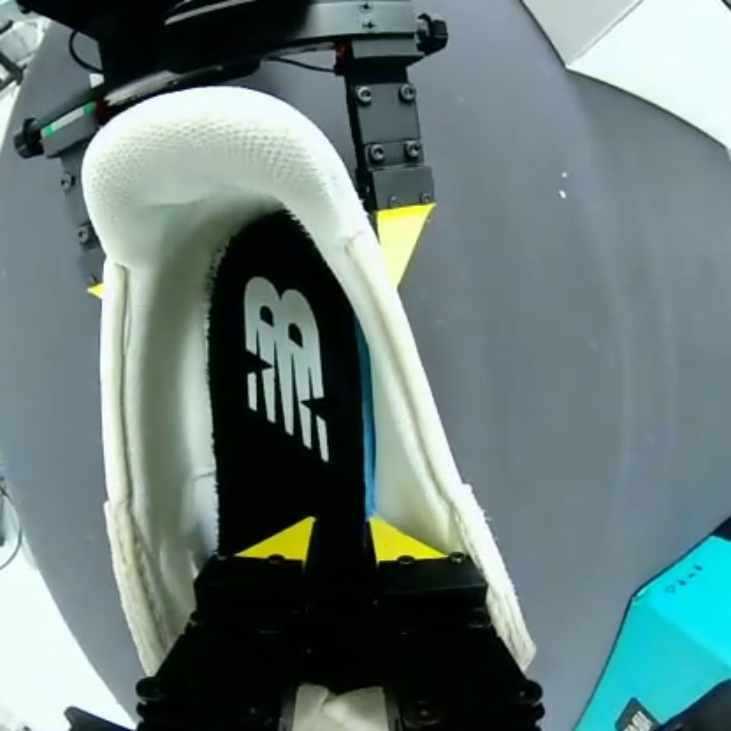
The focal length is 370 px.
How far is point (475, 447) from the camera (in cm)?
16.9
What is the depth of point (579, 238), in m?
0.166
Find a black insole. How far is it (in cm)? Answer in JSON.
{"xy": [283, 355], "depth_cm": 11.5}
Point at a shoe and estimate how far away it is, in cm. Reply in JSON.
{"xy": [260, 413], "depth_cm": 11.9}
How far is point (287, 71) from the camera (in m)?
0.146
